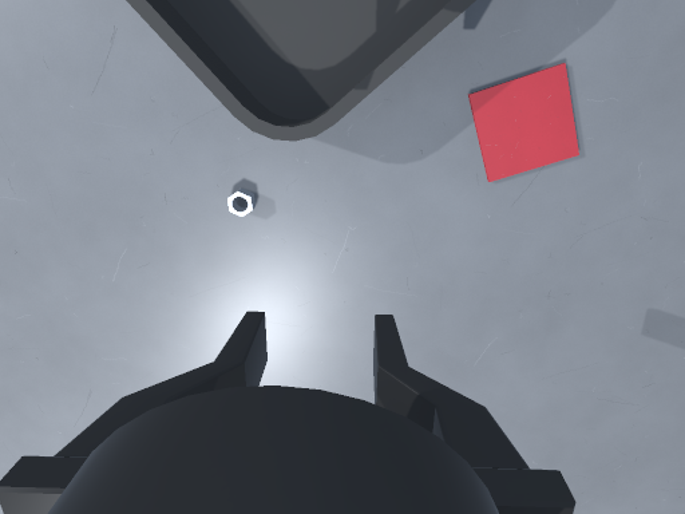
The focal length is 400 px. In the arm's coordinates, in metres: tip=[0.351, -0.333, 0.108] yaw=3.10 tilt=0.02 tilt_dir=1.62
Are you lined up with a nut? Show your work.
Nut: at (236, 206)
Going straight down, the gripper lands at: (339, 208)
Gap right in the picture ≈ -0.056 m
Gap up in the picture ≈ 0.001 m
Picture right, in the arm's axes = (cos(yaw), sin(yaw)) = (cos(3.10), sin(3.10)) = (-0.999, 0.042)
Picture up, in the arm's axes = (-sin(yaw), cos(yaw)) = (-0.042, -0.999)
Move = gap right × picture right + gap up × picture up = -0.056 × (-0.999, 0.042) + 0.001 × (-0.042, -0.999) = (0.056, -0.003) m
Target = tip + move = (0.351, -0.333) + (0.056, -0.003) = (0.407, -0.336) m
Length of the move = √(0.056² + (-0.003)²) = 0.056 m
Lined up (within 0.02 m)? 0.056 ≥ 0.02, so no
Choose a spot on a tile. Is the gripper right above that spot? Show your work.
Tile: at (525, 122)
Going straight down, the gripper lands at: (339, 208)
Gap right in the picture ≈ 0.095 m
Gap up in the picture ≈ 0.050 m
Picture right, in the arm's axes = (cos(yaw), sin(yaw)) = (cos(3.10), sin(3.10)) = (-0.999, 0.042)
Picture up, in the arm's axes = (-sin(yaw), cos(yaw)) = (-0.042, -0.999)
Move = gap right × picture right + gap up × picture up = 0.095 × (-0.999, 0.042) + 0.050 × (-0.042, -0.999) = (-0.097, -0.046) m
Target = tip + move = (0.351, -0.333) + (-0.097, -0.046) = (0.254, -0.379) m
Length of the move = √((-0.097)² + (-0.046)²) = 0.107 m
Lined up (within 0.02 m)? 0.107 ≥ 0.02, so no
